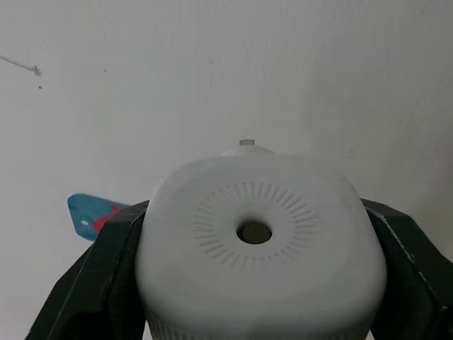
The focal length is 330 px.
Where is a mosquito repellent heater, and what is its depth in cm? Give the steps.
Pixel: (261, 264)
Edges: (137, 258), (383, 258)
Apparent size = 383 - 137 = 246 px
Actual size ≈ 5.3 cm
Depth = focal length · actual size / apparent size = 330 · 5.3 / 246 = 7.1 cm
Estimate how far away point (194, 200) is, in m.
0.080
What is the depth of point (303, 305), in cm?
6.2
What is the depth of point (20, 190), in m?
0.294
